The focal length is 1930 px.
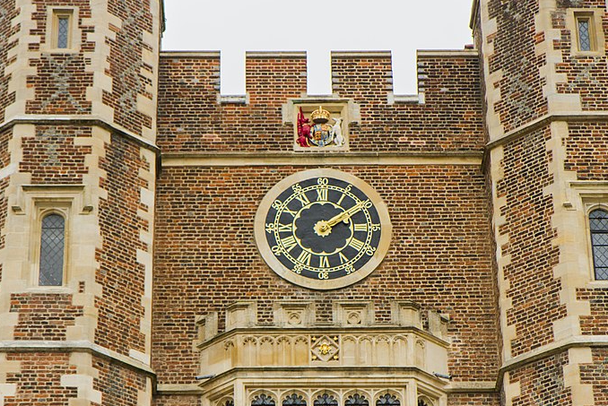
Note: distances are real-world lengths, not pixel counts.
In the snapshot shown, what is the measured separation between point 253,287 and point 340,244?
154 cm

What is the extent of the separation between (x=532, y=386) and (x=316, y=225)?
4477 millimetres

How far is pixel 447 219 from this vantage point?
99.0 feet

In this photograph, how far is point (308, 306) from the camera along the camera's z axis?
94.4 ft

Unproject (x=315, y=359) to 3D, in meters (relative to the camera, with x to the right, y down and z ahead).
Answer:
(0.16, 2.29, 28.22)

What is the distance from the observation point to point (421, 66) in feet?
104

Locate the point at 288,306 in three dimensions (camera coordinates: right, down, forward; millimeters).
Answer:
(-233, 1534, 28760)

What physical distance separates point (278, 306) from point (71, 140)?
400cm

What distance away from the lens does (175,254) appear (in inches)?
1171

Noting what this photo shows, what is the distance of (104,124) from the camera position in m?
29.3

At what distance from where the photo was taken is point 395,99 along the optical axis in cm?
3126

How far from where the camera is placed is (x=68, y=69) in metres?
29.8

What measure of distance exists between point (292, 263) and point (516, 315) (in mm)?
3592

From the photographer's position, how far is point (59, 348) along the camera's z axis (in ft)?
89.2

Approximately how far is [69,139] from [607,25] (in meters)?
8.63

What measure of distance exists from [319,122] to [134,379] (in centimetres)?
567

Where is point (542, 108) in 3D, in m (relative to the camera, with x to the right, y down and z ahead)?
(3.67, -1.45, 29.69)

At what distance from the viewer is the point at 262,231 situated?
29959 millimetres
